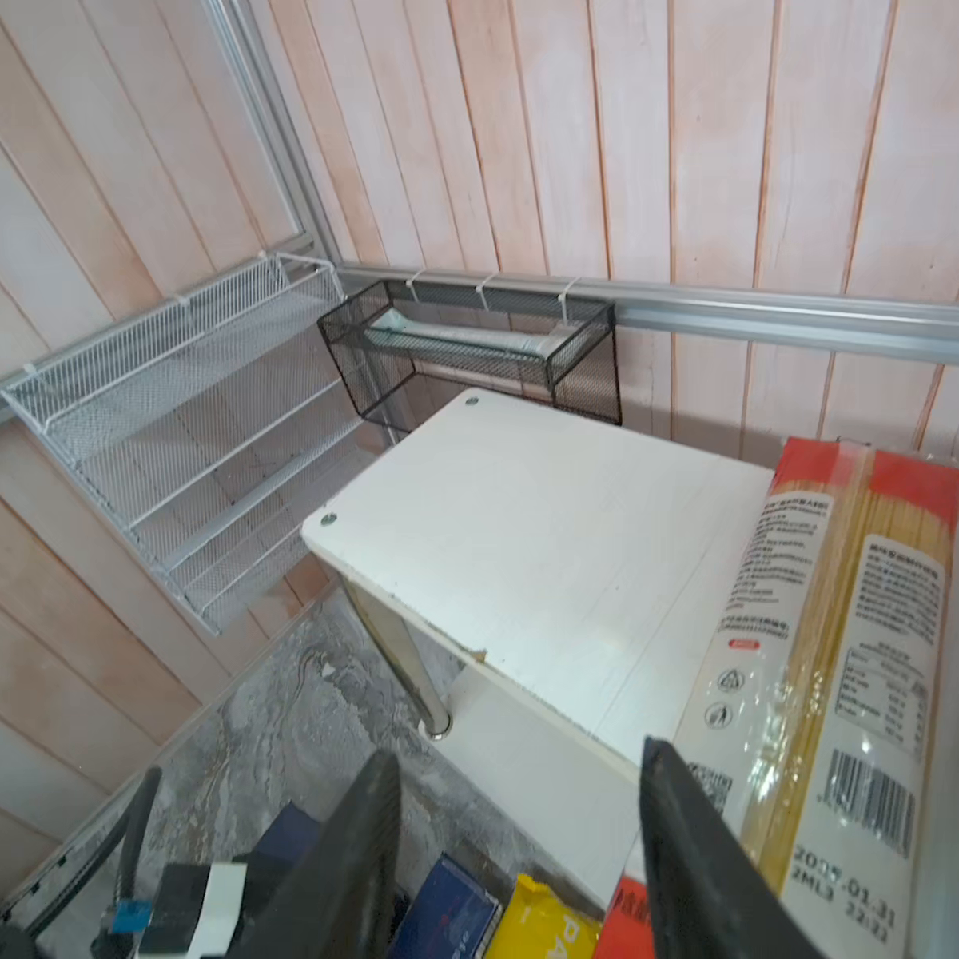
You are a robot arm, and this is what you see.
**With the gripper at the image centre, which of its sides is more likely to bump the red-ended bag near (x=844, y=622), left or right?**
right

**From the camera's own point of view, is the red-ended bag near (x=844, y=622) toward its right or left?**
right

